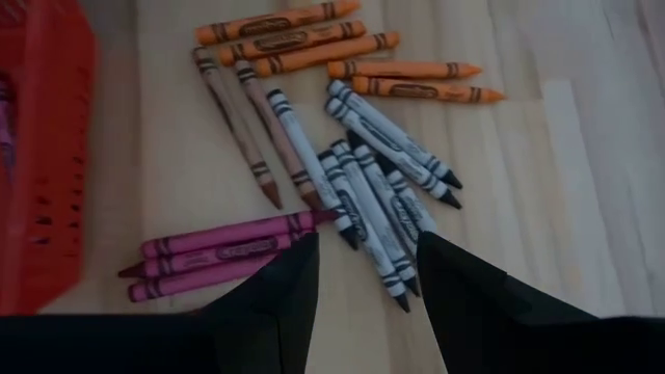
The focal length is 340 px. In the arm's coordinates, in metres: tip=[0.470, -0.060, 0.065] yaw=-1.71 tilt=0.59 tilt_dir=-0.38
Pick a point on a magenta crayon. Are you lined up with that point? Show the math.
Magenta crayon: pixel (239, 233)
Spot straight below the gripper: (338, 251)
Gap right in the image ≈ -0.047 m
Gap up in the image ≈ 0.007 m
Image right, in the arm's axes = (cos(yaw), sin(yaw)) = (cos(-1.71), sin(-1.71)) = (-0.139, -0.990)
Image up, in the arm's axes = (-sin(yaw), cos(yaw)) = (0.990, -0.139)
Move = gap right × image right + gap up × image up = -0.047 × (-0.139, -0.990) + 0.007 × (0.990, -0.139) = (0.013, 0.046) m
Goal = tip + move = (0.470, -0.060) + (0.013, 0.046) = (0.483, -0.014) m
Distance to move = √(0.013² + 0.046²) = 0.048 m
Lined up (within 0.02 m)? 0.048 ≥ 0.02, so no
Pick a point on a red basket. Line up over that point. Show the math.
Red basket: pixel (47, 39)
Spot straight below the gripper: (338, 251)
Gap right in the image ≈ -0.111 m
Gap up in the image ≈ 0.068 m
Image right, in the arm's axes = (cos(yaw), sin(yaw)) = (cos(-1.71), sin(-1.71)) = (-0.139, -0.990)
Image up, in the arm's axes = (-sin(yaw), cos(yaw)) = (0.990, -0.139)
Move = gap right × image right + gap up × image up = -0.111 × (-0.139, -0.990) + 0.068 × (0.990, -0.139) = (0.083, 0.100) m
Goal = tip + move = (0.470, -0.060) + (0.083, 0.100) = (0.553, 0.040) m
Distance to move = √(0.083² + 0.100²) = 0.130 m
Already lined up (within 0.02 m)? 0.130 ≥ 0.02, so no
